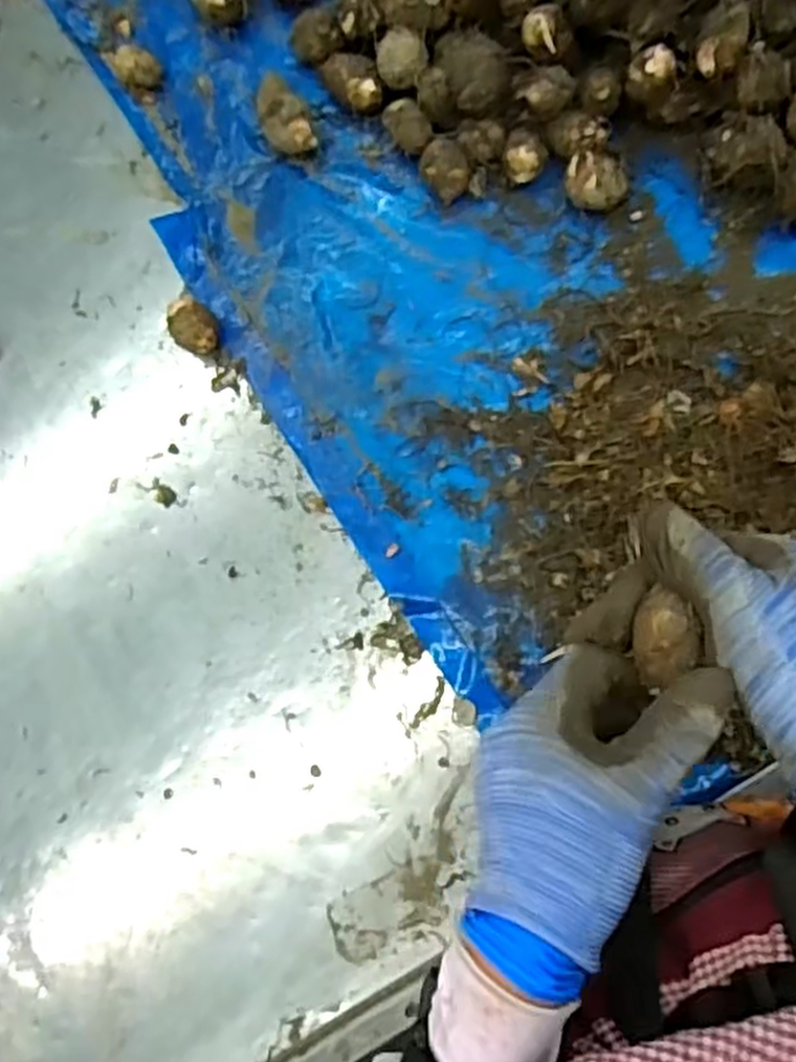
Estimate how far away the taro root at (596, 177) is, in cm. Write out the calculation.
Edges: (563, 184), (629, 184)
Real span ≈ 4.6 cm
Span in pixels = 629 - 563 = 66 px
Focal length ≈ 830 px
Depth = focal length * real span / span in pixels = 830 * 4.6 / 66 = 57.8 cm
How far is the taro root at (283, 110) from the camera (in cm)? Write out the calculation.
Edges: (273, 73), (295, 158)
Real span ≈ 6.5 cm
Span in pixels = sqrt((295 - 273)^2 + (158 - 73)^2) = 88 px
Depth = focal length * real span / span in pixels = 830 * 6.5 / 88 = 61.3 cm
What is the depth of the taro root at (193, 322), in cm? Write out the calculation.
Edges: (193, 297), (193, 355)
Real span ≈ 4.3 cm
Span in pixels = 355 - 297 = 58 px
Depth = focal length * real span / span in pixels = 830 * 4.3 / 58 = 61.5 cm
